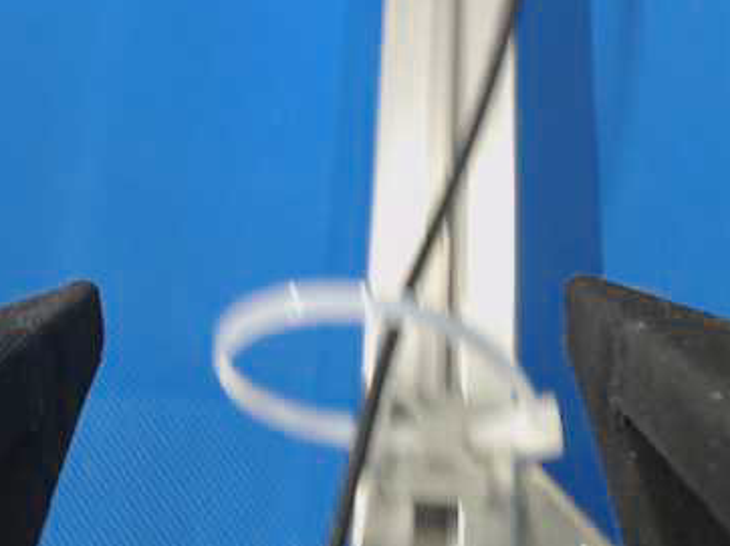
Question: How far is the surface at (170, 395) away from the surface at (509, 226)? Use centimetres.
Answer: around 8.0 centimeters

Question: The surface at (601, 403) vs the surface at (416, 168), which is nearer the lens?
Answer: the surface at (601, 403)

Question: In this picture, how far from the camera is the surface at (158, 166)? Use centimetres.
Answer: around 31.1 centimeters

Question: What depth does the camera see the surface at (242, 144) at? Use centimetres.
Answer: around 31.5 centimeters

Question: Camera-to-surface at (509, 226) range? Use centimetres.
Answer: around 27.1 centimeters

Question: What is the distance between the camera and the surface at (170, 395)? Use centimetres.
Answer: around 27.9 centimeters

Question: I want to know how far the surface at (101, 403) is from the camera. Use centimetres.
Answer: around 27.8 centimeters

